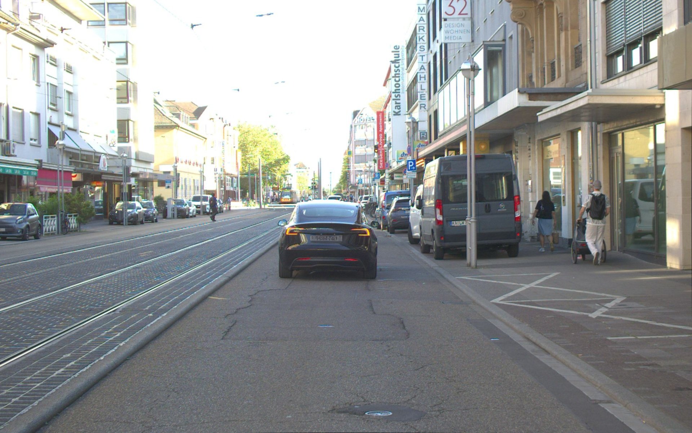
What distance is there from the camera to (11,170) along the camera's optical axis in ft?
193

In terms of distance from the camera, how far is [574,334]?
13.2m

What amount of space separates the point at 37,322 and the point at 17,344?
2.09 m

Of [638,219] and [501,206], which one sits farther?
[638,219]

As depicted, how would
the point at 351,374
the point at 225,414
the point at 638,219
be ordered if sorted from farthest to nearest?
the point at 638,219, the point at 351,374, the point at 225,414

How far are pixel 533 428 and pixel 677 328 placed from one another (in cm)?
601

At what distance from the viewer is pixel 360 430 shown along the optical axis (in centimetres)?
794

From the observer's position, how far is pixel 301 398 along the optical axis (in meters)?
9.30

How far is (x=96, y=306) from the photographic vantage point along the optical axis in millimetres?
15984

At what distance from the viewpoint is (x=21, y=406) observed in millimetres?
8434

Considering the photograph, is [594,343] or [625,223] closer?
[594,343]

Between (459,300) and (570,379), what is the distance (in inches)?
318

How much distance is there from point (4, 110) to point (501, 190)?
37.6 m

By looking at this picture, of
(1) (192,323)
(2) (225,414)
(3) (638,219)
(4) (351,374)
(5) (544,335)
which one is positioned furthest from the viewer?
(3) (638,219)

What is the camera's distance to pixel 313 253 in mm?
22004

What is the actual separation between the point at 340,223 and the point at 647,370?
11.9 metres

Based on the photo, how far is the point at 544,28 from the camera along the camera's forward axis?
125 ft

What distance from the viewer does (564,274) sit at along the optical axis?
2236cm

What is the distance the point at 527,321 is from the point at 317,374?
474 cm

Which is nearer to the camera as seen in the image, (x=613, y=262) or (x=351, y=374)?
(x=351, y=374)

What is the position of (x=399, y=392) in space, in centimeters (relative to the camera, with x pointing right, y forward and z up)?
(43, 957, -139)

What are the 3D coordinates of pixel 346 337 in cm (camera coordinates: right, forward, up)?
(3, 1316, -133)

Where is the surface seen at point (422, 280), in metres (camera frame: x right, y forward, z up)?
(1.42, 22.19, -1.22)
